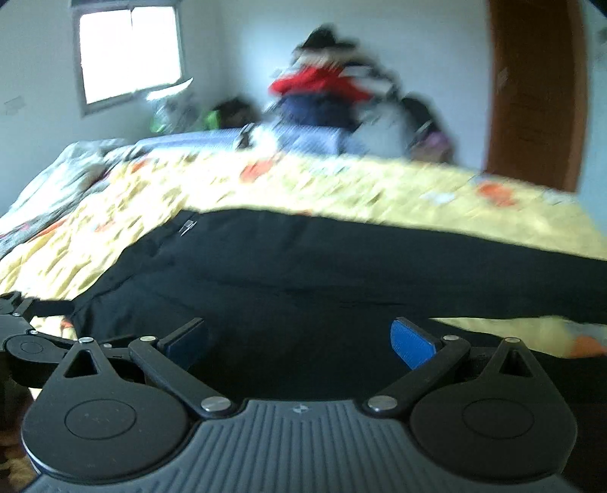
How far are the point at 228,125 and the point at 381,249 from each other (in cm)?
259.6

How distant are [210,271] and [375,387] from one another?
0.23m

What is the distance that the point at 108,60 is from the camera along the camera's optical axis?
1.51 metres

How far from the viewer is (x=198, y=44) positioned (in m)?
2.21

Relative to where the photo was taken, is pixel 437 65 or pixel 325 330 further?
pixel 437 65

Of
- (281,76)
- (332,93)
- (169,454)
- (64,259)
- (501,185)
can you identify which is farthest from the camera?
(281,76)

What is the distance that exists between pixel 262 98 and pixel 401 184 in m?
2.58

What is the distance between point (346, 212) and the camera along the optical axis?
0.46m

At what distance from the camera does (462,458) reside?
35mm

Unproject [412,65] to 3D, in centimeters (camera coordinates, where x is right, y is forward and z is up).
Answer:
(89.9, 182.9, 154.6)

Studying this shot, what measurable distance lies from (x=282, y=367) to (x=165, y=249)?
0.28 metres

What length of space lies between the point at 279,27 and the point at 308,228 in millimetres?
2718

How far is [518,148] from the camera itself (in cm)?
169.3

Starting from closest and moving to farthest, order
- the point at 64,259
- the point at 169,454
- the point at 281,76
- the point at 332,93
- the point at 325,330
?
the point at 169,454
the point at 325,330
the point at 64,259
the point at 332,93
the point at 281,76

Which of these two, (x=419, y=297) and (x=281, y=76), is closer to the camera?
(x=419, y=297)

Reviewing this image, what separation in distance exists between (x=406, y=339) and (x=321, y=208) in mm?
385

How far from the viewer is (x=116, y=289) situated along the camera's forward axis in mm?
330

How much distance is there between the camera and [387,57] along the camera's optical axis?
188.1cm

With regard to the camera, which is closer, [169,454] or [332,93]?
[169,454]

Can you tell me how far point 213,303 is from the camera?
0.959 feet

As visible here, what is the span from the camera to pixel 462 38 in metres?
1.50

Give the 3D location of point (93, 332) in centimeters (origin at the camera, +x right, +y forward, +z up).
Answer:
(-24.9, 26.4, -9.3)

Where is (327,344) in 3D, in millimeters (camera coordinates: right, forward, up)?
(22, 241, -80)
